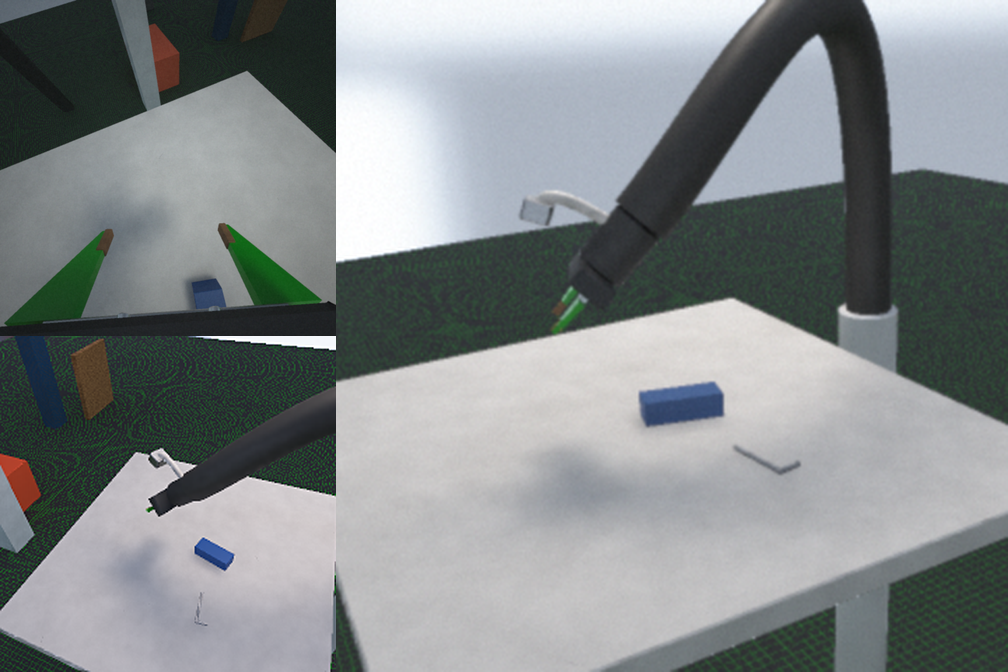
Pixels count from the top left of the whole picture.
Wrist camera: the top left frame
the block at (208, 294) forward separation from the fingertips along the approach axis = 0.015 metres
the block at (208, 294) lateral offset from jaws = 0.060 metres right
